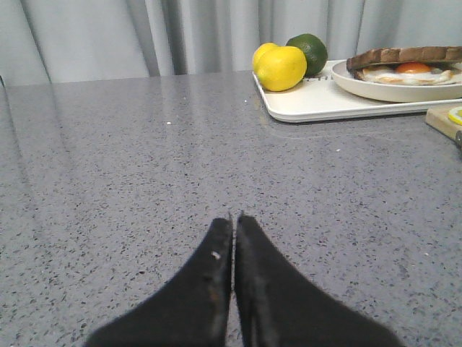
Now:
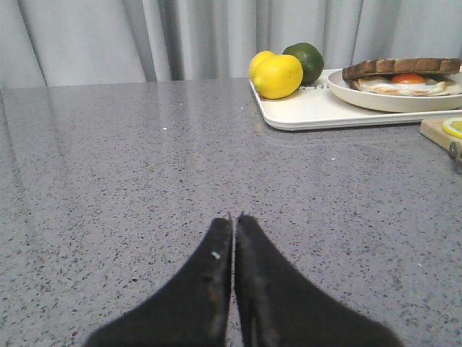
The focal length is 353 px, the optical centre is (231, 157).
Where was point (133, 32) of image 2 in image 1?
[136, 27]
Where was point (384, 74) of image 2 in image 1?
[389, 64]
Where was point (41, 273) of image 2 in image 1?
[49, 267]
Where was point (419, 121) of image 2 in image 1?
[425, 111]
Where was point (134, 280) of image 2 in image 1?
[141, 273]
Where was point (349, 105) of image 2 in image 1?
[353, 96]
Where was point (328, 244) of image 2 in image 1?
[334, 235]
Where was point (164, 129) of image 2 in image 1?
[168, 123]
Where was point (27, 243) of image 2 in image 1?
[35, 238]
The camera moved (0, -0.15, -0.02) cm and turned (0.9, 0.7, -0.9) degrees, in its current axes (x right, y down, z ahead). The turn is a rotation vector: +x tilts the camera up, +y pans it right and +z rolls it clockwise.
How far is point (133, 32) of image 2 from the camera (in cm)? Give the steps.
Match in image 1: (136, 27)
Lens distortion: small
Without the rotation = (136, 27) rotated by (-0.9, -0.7, 0.9) degrees = (134, 31)
Parallax in x = 134 - 133 = 1 px, too small to triangulate
Depth by eye ≈ 67.3 cm
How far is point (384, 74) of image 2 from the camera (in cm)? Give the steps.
Match in image 1: (389, 64)
Lens distortion: small
Without the rotation = (389, 64) rotated by (-0.9, -0.7, 0.9) degrees = (385, 73)
Parallax in x = 385 - 384 = 1 px, too small to triangulate
Depth by eye ≈ 49.7 cm
